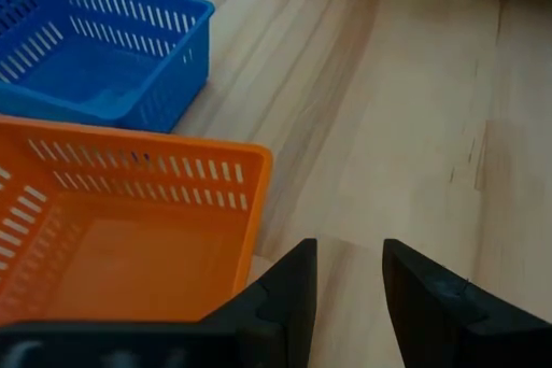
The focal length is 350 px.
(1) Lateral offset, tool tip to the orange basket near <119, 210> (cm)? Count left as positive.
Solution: 14
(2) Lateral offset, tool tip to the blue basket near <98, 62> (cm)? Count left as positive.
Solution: 19
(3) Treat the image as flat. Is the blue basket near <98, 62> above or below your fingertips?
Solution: above
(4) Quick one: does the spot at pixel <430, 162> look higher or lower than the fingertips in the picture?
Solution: higher
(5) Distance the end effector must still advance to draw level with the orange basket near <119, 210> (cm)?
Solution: 10
